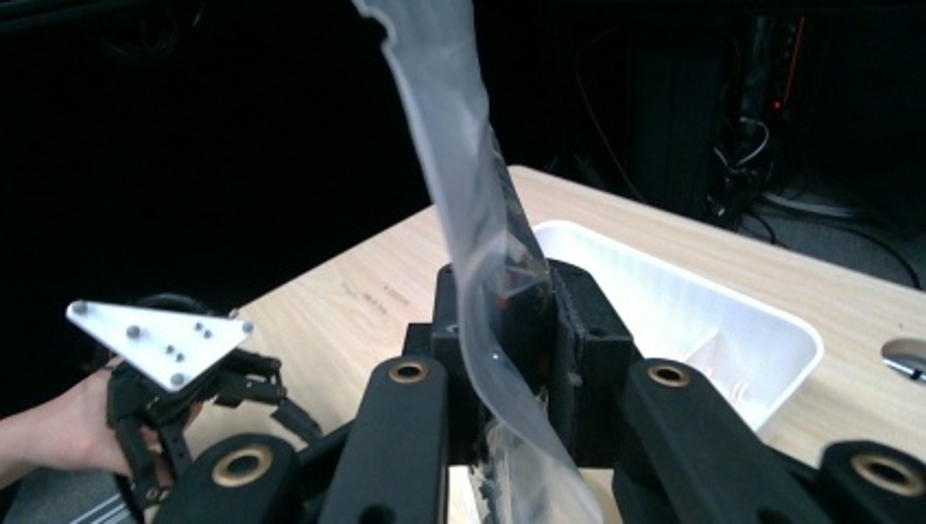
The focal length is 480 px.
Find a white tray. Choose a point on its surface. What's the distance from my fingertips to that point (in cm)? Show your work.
Where the fingertips would meet: pixel (499, 289), depth ≈ 11.2 cm
White tray: pixel (699, 324), depth ≈ 35.3 cm
Ahead = object depth - fingertip depth = 35.3 - 11.2 = 24.1 cm
Right of the fingertips ≈ 16.8 cm
Down from the fingertips ≈ 4.0 cm
Total distance = √(ahead² + right² + down²) = √(24.1² + 16.8² + 4.0²) = 29.6 cm
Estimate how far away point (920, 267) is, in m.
1.33
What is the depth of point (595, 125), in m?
1.47
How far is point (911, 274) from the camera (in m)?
1.31
